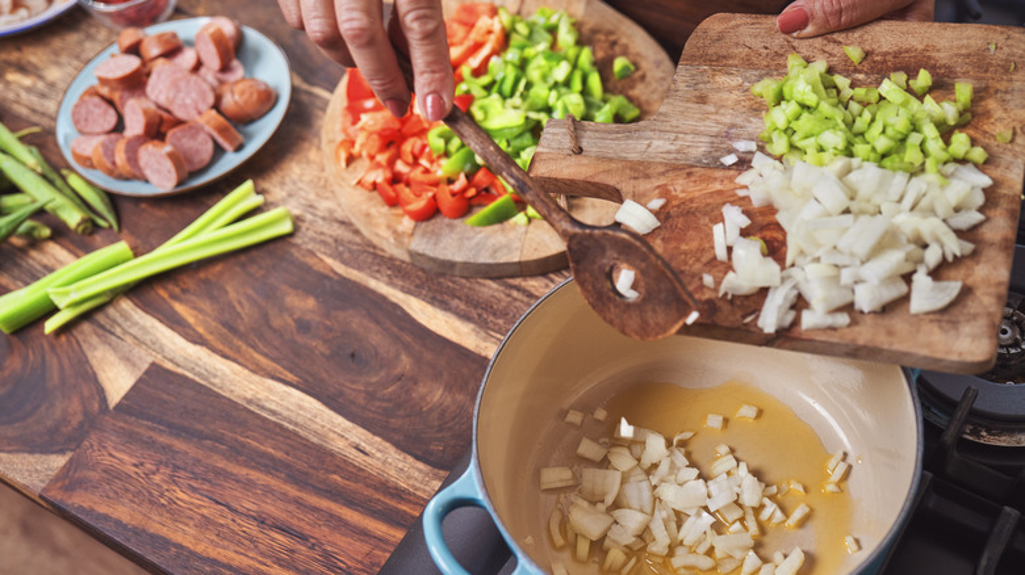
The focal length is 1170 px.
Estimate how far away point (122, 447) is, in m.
0.80
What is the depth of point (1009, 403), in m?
0.64
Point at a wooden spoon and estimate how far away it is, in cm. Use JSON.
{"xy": [590, 248], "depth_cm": 64.7}
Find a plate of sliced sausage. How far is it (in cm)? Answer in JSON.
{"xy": [174, 105], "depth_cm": 93.4}
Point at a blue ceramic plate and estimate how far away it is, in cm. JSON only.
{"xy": [222, 162], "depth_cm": 92.2}
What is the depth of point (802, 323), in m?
0.62
